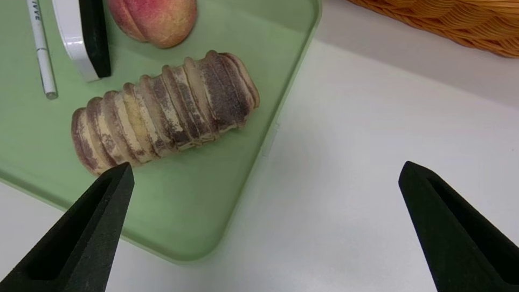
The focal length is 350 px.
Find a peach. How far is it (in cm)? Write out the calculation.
Position in the image: (154, 15)
Opposite edges: (115, 19), (194, 19)
Apparent span = 194 − 115 = 79 px
Physical span ≈ 6.4 cm
Distance = focal length × physical span / apparent span = 350 × 6.4 / 79 = 28.4 cm
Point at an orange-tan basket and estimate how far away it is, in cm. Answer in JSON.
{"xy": [518, 25], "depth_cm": 23.5}
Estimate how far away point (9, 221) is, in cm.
30.6
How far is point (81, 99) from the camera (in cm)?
31.5
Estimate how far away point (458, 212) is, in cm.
8.8
